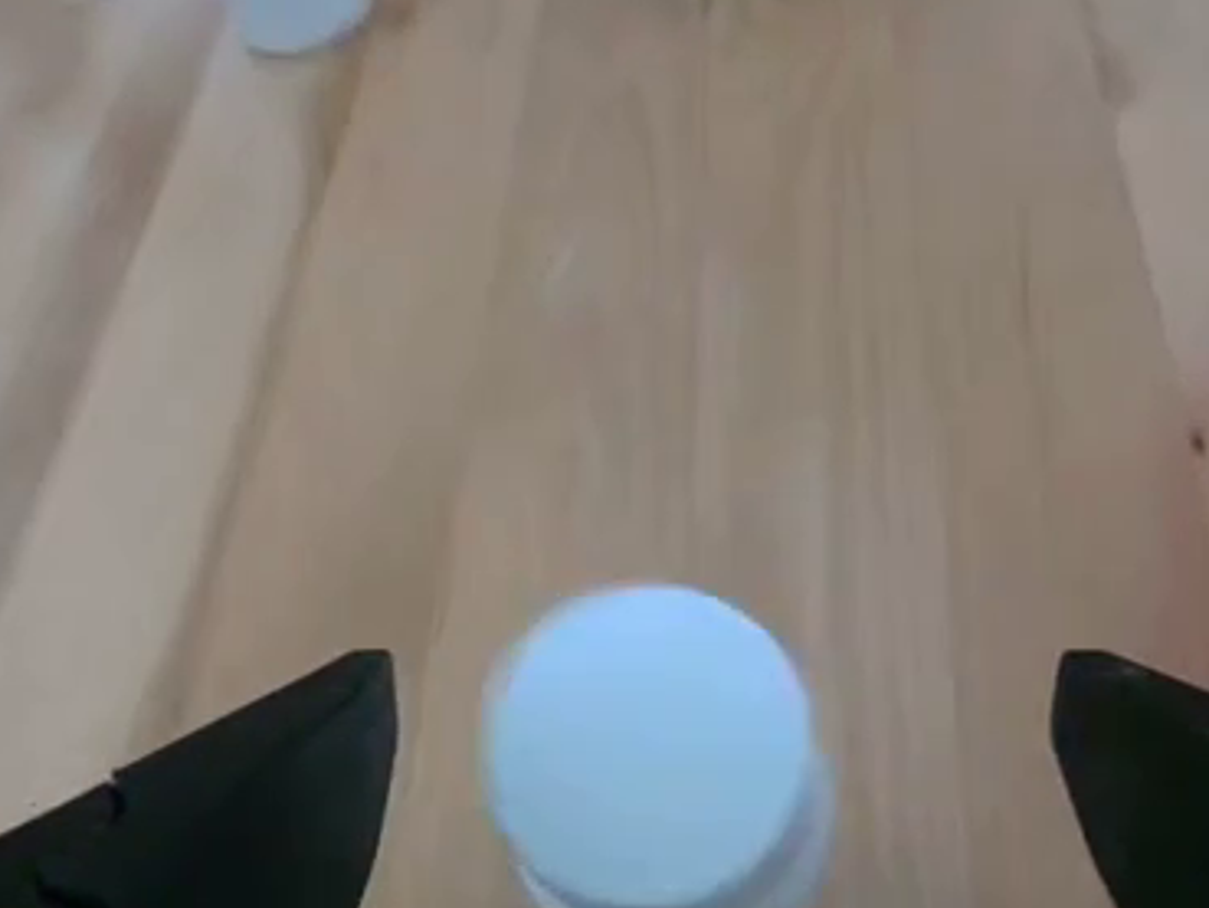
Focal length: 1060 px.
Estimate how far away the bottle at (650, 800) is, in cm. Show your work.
Real size ≈ 3.5 cm
Opposite edges: (507, 838), (824, 755)
Apparent size = √((824 - 507)² + (838 - 755)²) = 328 px
Distance = focal length · real size / apparent size = 1060 · 3.5 / 328 = 11.3 cm
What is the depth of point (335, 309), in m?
0.244
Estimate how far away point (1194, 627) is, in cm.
17.8
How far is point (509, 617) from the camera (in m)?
0.198
